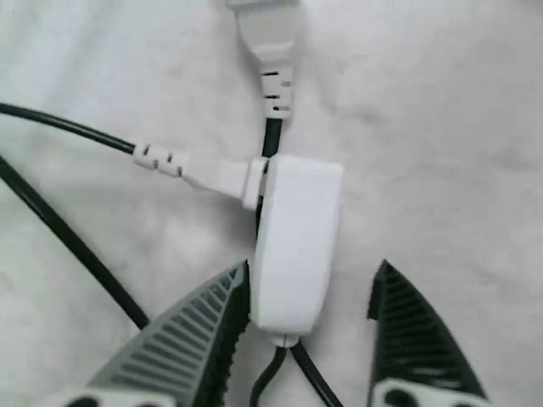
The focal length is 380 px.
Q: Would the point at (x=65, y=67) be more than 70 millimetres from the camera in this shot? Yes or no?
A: yes
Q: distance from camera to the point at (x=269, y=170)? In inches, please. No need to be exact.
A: It's 5 inches away.
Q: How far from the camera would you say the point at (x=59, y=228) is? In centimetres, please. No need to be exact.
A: It's 14 centimetres away.
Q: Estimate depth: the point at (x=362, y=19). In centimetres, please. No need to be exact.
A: 11 centimetres from the camera.
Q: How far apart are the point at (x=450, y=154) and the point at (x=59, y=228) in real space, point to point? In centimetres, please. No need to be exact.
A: It comes to 13 centimetres.
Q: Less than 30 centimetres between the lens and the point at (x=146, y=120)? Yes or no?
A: yes
